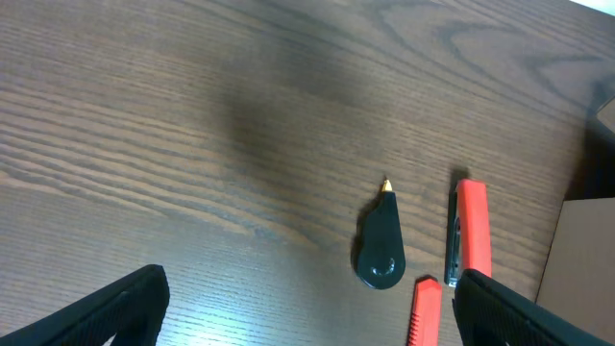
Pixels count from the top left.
The surface at (380,237) lies at roughly 28 cm from the camera.
From the viewpoint of this photo, the surface at (61,160) is 26 cm away.
The distance between the lens and the surface at (388,297) is 29 cm.
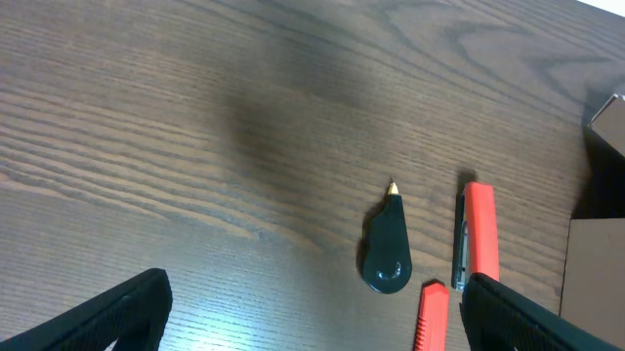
The surface at (484,55) lies at roughly 35 cm from the camera.
From the viewpoint of this photo, the surface at (475,241) is 28 cm away.
The distance between the lens and the surface at (305,331) is 27 cm.
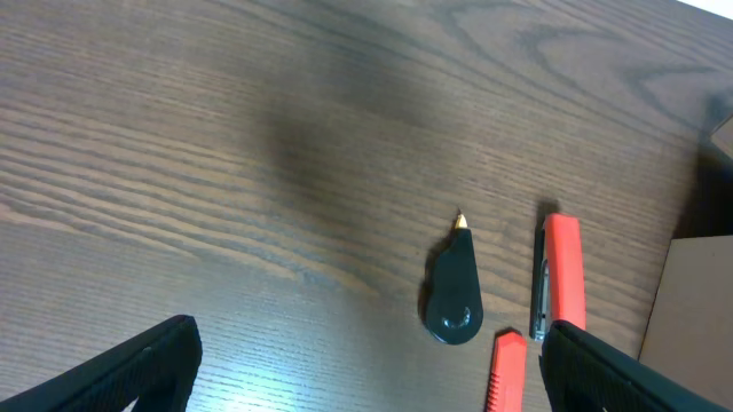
The surface at (667,124) lies at roughly 36 cm from the camera.
From the viewpoint of this photo, the surface at (583,65) is 35 cm away.
The distance between the lens and the surface at (225,98) is 29 cm.
